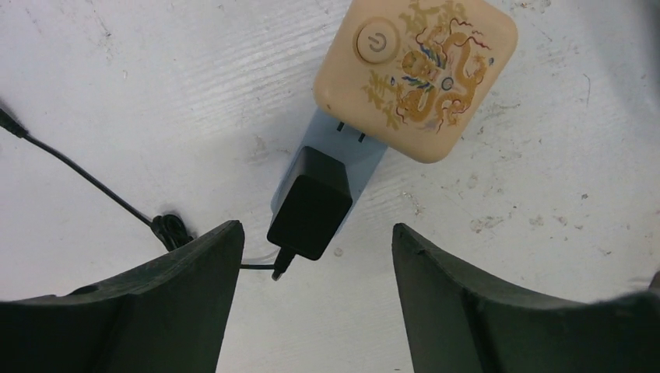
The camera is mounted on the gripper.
Question: distance from the spot at pixel (291, 179) to the spot at pixel (647, 184), in millimetres?
Answer: 233

Question: How far into the scene is the spot at pixel (303, 137), counting from the camera, in millimetres?
Answer: 207

Question: distance camera the spot at pixel (267, 89)
[millimetres]
Answer: 199

Question: I'd like the distance from the camera to the spot at pixel (365, 270). [millimetres]
Answer: 239

Question: how about the spot at pixel (412, 249), is it farther than 90mm from the camera
Answer: Yes

Question: distance camera the spot at pixel (291, 179)
[millimetres]
Answer: 149

Question: Give me the depth of the spot at pixel (647, 184). [millimetres]
Answer: 216

Question: What distance separates the spot at pixel (247, 282) from the camera, in millimetres?
Answer: 243

